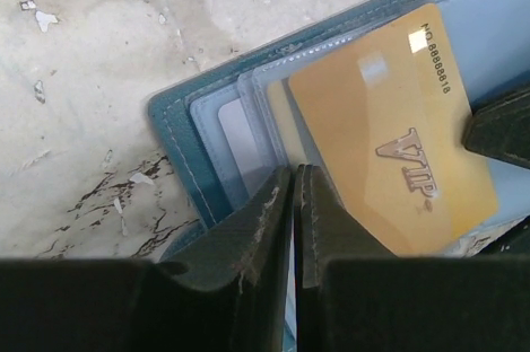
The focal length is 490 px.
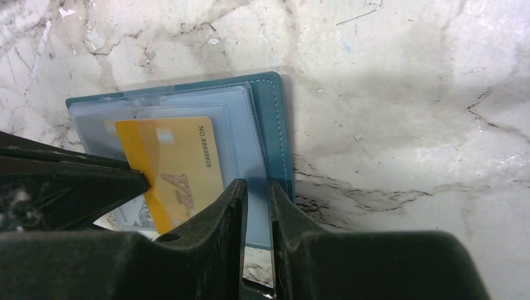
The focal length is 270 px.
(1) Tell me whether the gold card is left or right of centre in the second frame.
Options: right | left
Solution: left
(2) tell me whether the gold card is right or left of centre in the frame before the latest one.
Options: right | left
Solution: right
